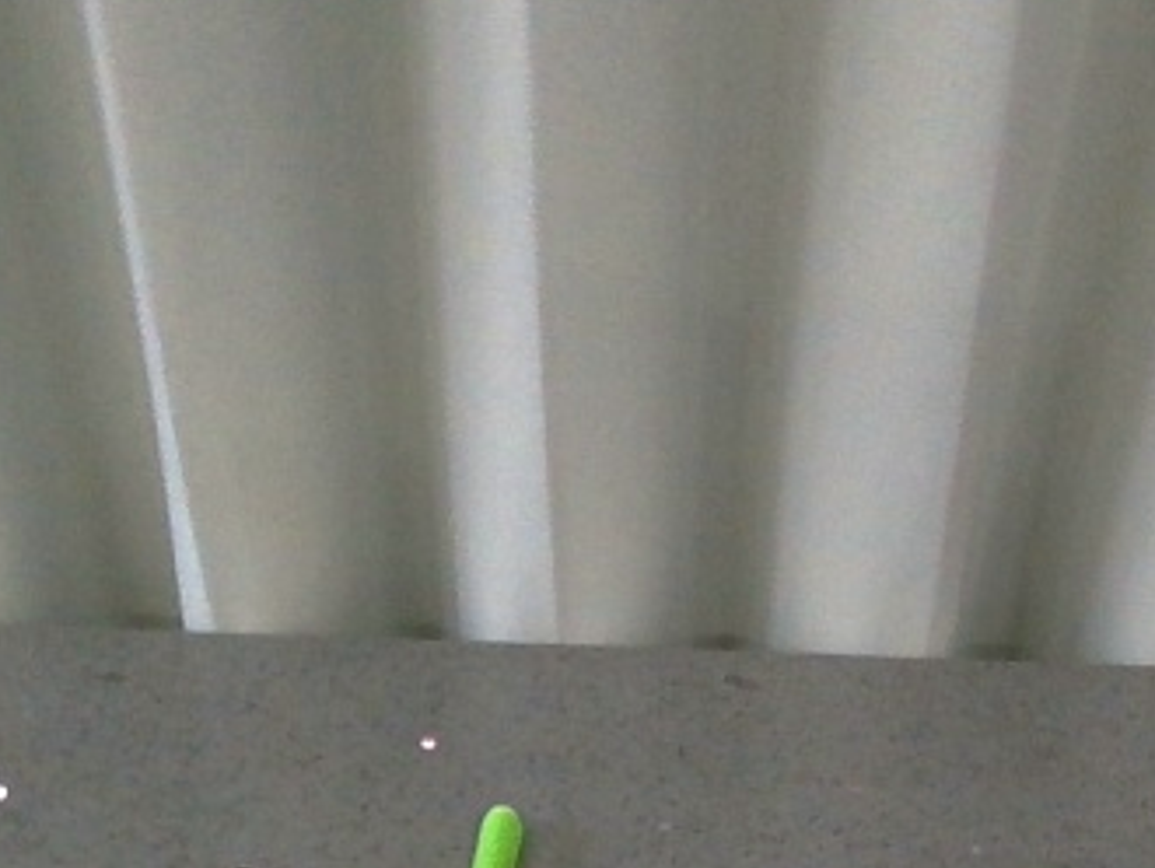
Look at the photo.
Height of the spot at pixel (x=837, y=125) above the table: 23.9cm
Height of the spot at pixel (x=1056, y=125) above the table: 24.1cm
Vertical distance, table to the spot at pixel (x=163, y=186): 21.0cm
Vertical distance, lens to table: 35.0cm
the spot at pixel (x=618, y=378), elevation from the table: 13.4cm
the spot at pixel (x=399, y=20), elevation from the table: 26.9cm
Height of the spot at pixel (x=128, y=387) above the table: 11.3cm
